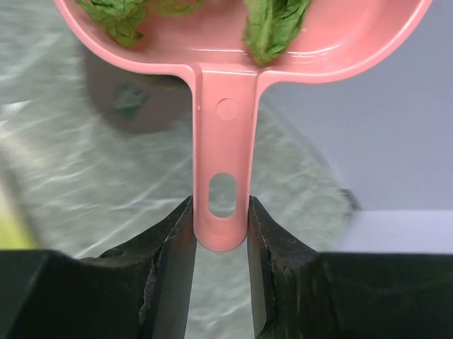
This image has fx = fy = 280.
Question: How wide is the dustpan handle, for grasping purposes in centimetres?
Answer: 2.5

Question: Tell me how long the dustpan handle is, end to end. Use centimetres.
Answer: 8.5

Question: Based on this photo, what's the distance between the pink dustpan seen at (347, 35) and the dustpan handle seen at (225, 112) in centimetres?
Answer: 6.4

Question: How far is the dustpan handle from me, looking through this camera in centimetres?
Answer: 11.6

